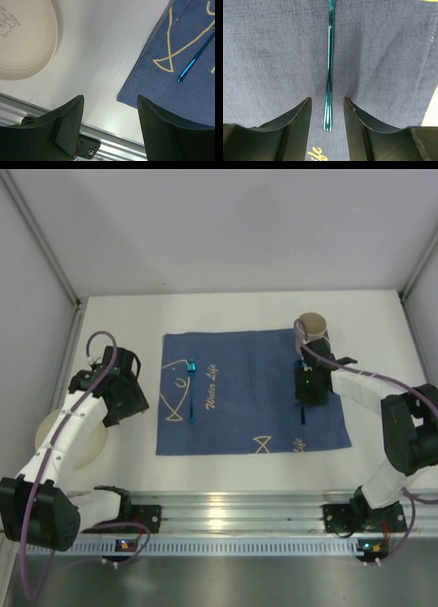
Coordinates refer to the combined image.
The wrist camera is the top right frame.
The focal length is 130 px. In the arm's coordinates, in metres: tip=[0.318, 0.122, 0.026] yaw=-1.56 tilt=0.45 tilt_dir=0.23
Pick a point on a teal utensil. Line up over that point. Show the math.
Teal utensil: at (330, 67)
Spot straight below the gripper: (328, 96)
Offset right in the picture ≈ 0.002 m
Offset up in the picture ≈ 0.037 m
Picture right, in the arm's axes = (cos(yaw), sin(yaw)) = (cos(-1.56), sin(-1.56)) = (0.011, -1.000)
Picture up, in the arm's axes = (-sin(yaw), cos(yaw)) = (1.000, 0.011)
Move = offset right × picture right + offset up × picture up = 0.002 × (0.011, -1.000) + 0.037 × (1.000, 0.011) = (0.037, -0.002) m
Goal = tip + move = (0.318, 0.122) + (0.037, -0.002) = (0.355, 0.120) m
Distance to move = √(0.037² + (-0.002)²) = 0.037 m
Lined up already (within 0.02 m)? 0.037 ≥ 0.02, so no
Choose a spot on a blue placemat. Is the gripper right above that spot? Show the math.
Blue placemat: at (273, 50)
Spot straight below the gripper: (328, 96)
Offset right in the picture ≈ -0.056 m
Offset up in the picture ≈ 0.053 m
Picture right, in the arm's axes = (cos(yaw), sin(yaw)) = (cos(-1.56), sin(-1.56)) = (0.011, -1.000)
Picture up, in the arm's axes = (-sin(yaw), cos(yaw)) = (1.000, 0.011)
Move = offset right × picture right + offset up × picture up = -0.056 × (0.011, -1.000) + 0.053 × (1.000, 0.011) = (0.052, 0.057) m
Goal = tip + move = (0.318, 0.122) + (0.052, 0.057) = (0.370, 0.179) m
Distance to move = √(0.052² + 0.057²) = 0.077 m
Lined up (within 0.02 m)? 0.077 ≥ 0.02, so no
